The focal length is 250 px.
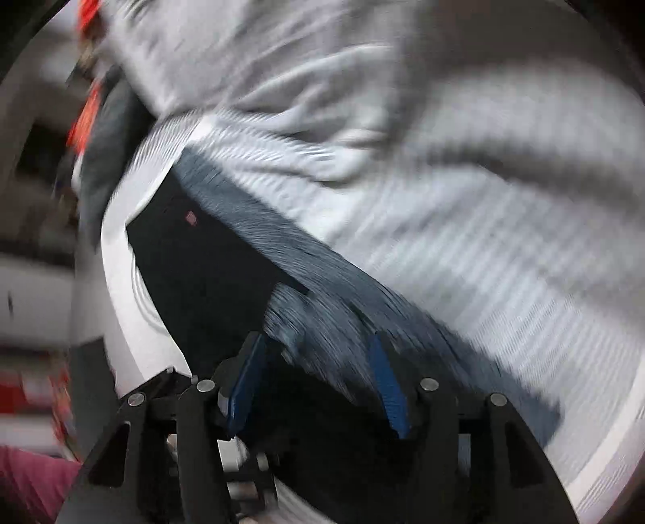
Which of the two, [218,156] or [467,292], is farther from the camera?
[218,156]

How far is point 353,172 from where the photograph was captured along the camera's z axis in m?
0.230

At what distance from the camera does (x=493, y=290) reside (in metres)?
0.164

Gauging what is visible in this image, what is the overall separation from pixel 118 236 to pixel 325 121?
21.35 inches

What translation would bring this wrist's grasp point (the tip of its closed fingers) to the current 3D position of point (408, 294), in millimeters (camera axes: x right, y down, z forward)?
(77, -19, 77)

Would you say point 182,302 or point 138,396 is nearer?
point 138,396

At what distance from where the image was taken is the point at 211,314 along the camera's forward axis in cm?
28.0

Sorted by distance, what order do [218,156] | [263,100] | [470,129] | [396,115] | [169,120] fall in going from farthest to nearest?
[169,120] > [218,156] > [263,100] > [396,115] > [470,129]

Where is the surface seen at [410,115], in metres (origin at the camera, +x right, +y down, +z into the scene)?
(0.073, -0.127, 0.160)

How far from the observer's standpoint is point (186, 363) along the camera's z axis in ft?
0.939

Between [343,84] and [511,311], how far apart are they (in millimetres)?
241

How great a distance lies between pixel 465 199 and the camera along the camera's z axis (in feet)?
0.561

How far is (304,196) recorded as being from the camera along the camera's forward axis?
271mm

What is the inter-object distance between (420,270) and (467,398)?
0.491 ft

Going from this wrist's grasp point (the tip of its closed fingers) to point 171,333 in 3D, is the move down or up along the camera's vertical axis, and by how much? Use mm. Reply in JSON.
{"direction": "down", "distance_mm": 48}

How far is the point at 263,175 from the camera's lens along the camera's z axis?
0.982ft

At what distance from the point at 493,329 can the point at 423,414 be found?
15.7 centimetres

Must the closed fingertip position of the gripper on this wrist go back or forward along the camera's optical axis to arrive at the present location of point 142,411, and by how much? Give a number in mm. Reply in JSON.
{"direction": "back", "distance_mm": 74}

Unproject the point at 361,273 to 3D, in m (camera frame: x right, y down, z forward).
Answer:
(0.039, -0.001, 0.228)

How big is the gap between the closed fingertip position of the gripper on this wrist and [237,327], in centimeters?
16.3

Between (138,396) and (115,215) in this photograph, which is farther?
(115,215)

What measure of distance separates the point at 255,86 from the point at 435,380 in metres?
0.333

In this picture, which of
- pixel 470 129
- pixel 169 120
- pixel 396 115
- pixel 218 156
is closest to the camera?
pixel 470 129

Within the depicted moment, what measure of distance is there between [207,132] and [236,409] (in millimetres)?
447

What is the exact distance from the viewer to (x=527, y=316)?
5.79 inches

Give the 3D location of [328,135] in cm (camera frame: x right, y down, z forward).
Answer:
(1.0, -14.7, 23.4)

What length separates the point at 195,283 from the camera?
0.977 ft
